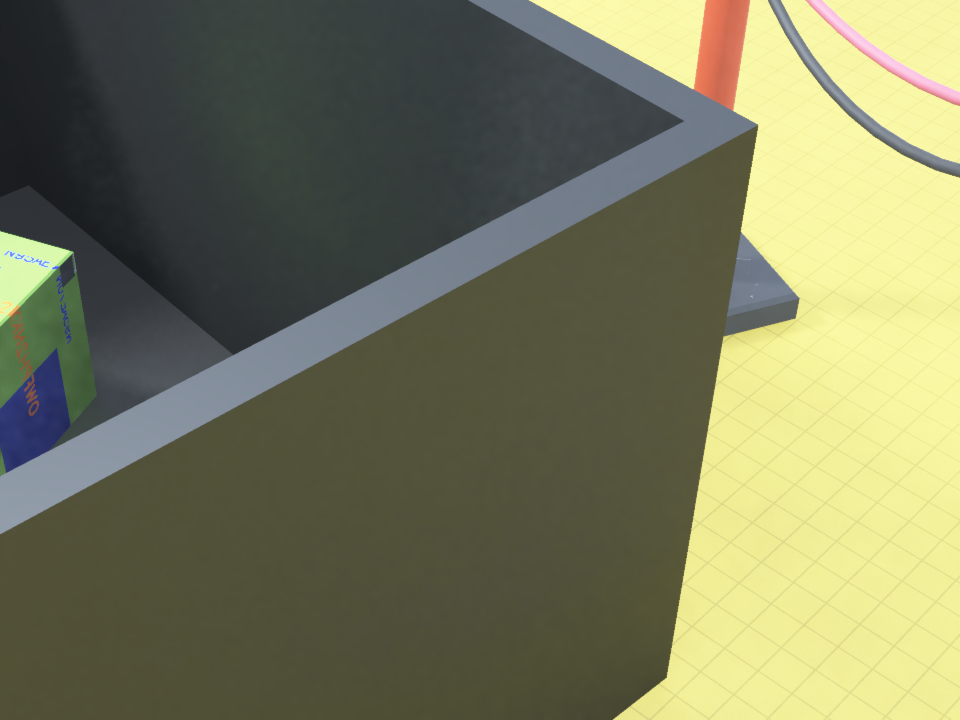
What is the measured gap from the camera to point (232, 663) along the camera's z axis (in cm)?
37.2

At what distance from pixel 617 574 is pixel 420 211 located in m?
0.130

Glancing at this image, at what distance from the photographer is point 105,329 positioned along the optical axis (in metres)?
0.681

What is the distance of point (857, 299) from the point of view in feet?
2.351

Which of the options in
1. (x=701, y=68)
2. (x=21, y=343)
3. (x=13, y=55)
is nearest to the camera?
(x=21, y=343)

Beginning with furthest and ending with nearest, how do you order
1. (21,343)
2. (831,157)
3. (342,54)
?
(831,157) → (21,343) → (342,54)

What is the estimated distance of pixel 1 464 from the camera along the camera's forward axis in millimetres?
596

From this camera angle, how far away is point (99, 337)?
677 millimetres

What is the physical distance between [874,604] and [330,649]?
0.257 metres

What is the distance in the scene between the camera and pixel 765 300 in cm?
69.0

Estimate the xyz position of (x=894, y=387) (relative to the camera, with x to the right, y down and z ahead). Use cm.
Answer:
(17.0, 1.1, 67.3)

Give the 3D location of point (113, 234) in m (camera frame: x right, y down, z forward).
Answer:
(-0.158, -0.054, 0.709)

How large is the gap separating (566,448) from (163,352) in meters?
0.288

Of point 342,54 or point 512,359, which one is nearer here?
point 512,359

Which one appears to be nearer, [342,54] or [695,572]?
[342,54]

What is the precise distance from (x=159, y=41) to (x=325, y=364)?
30.0 centimetres

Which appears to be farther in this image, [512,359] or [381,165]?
[381,165]

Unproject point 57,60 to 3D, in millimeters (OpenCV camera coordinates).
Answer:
(-174, -123, 675)

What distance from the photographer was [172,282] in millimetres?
685

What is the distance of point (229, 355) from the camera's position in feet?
2.200

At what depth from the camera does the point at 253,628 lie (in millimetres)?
370

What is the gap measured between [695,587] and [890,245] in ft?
0.775

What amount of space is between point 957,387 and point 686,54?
0.277 metres
